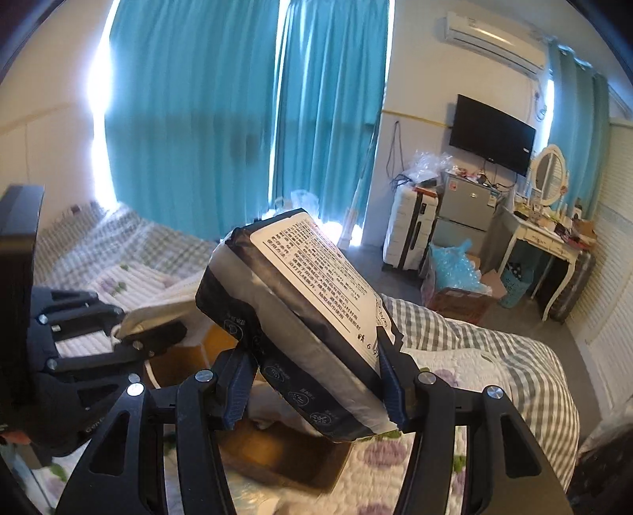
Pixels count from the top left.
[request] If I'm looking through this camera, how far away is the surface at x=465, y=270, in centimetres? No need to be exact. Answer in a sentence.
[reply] The surface at x=465, y=270 appears at a camera distance of 121 cm.
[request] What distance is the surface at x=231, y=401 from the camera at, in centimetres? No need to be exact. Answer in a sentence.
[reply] In camera coordinates, the surface at x=231, y=401 has a depth of 7 cm.
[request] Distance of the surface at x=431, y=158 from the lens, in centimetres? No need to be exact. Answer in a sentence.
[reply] The range from the camera to the surface at x=431, y=158 is 147 cm.
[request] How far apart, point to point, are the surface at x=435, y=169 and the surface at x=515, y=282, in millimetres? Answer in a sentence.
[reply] A string stretched from the surface at x=435, y=169 to the surface at x=515, y=282 would measure 1037 mm.
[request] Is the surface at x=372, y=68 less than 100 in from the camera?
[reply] yep
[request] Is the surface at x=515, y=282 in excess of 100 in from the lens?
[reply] nope
